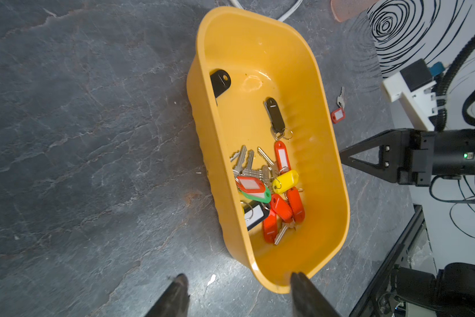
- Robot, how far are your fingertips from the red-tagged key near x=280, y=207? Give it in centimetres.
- approx. 16.4 cm
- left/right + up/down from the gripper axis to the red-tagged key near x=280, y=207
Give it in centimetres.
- 5.3 cm right, 6.2 cm down
